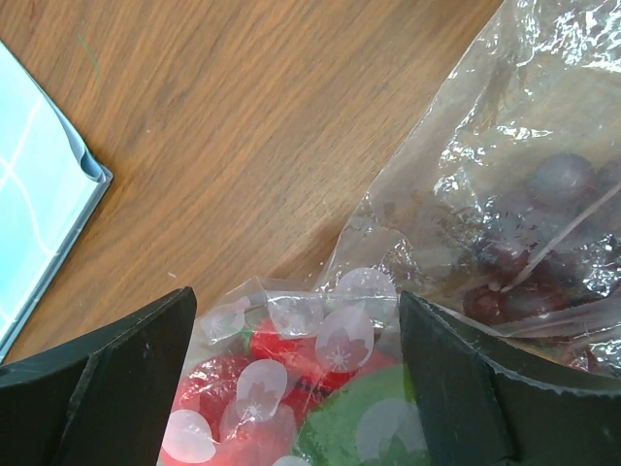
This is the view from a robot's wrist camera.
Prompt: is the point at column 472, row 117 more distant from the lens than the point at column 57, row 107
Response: no

